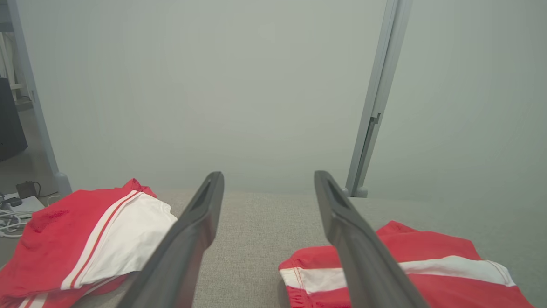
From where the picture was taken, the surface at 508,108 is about 69.5 cm away.
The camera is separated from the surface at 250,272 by 27.5 cm.
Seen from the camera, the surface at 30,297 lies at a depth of 19.6 cm.
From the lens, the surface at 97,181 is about 74.4 cm away.
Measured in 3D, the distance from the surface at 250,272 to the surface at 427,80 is 71.6 cm.
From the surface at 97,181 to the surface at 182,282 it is 88.3 cm.
